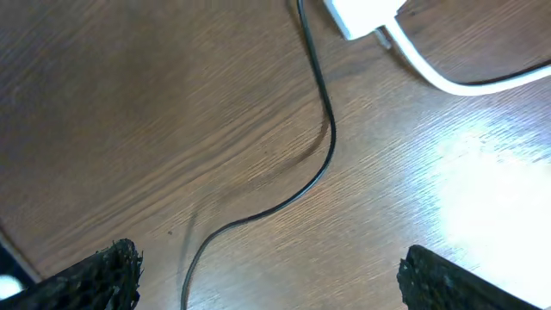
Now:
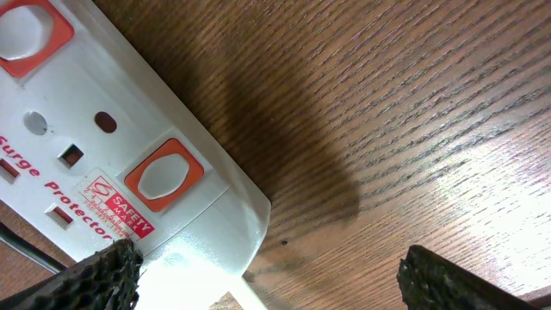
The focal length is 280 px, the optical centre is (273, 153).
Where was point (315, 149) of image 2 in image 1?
out of view
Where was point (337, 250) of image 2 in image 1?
[439, 19]
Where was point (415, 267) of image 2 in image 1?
on the gripper
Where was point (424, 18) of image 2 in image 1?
out of view
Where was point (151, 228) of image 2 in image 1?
out of view
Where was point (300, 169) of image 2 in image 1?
out of view
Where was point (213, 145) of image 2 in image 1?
out of view
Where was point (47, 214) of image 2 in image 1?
out of view
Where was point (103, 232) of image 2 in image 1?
out of view
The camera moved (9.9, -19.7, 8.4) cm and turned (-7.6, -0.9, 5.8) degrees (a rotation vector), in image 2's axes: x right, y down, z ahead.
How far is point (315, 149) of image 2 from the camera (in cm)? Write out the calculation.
In image 1: out of view, so can't triangulate
Estimated depth ~ 10.9 cm
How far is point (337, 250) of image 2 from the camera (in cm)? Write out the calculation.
In image 1: (439, 19)
Lens distortion: small
Without the rotation = (439, 19) rotated by (7.6, 0.9, -5.8) degrees = (441, -50)
Parallax in y = -50 - 250 = -300 px
Pixels from centre = -50 - 153 = -203 px
Depth = (focal length * move down - pixels from centre * move ahead) / parallax = (280 * (-19.7) - (-203) * 8.4) / (-300) = (-5516 - (-1705.2)) / (-300) = -3810.8 / (-300) = 12.7 cm
